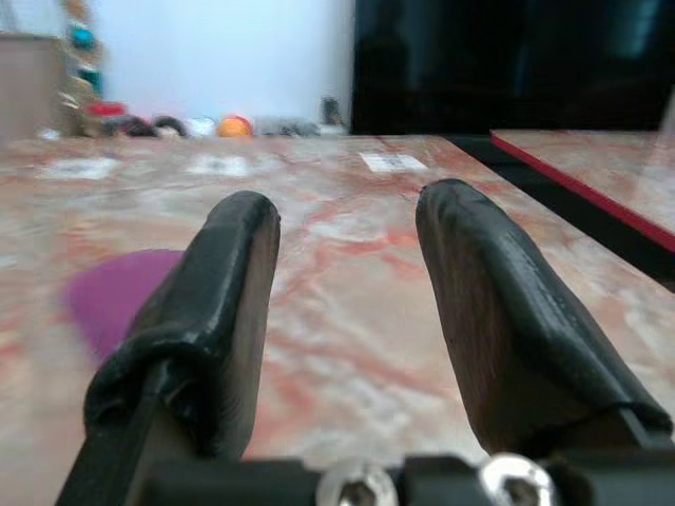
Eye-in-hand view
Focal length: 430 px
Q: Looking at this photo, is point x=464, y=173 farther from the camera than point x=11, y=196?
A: Yep
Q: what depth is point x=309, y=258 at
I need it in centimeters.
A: 41.4 centimetres
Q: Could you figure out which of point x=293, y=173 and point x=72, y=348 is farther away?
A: Point x=293, y=173
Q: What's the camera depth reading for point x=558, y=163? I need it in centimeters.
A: 71.8 centimetres
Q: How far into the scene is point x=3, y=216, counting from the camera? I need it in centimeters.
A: 48.7 centimetres
